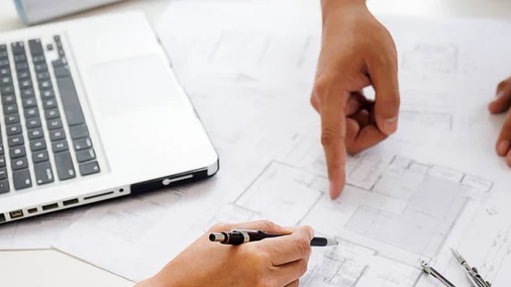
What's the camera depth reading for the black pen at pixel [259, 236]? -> 80.7 centimeters
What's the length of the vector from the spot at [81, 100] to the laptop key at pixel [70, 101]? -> 1.2 centimeters
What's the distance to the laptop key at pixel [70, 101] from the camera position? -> 98.4 centimeters
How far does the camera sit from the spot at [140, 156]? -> 92.5 centimeters
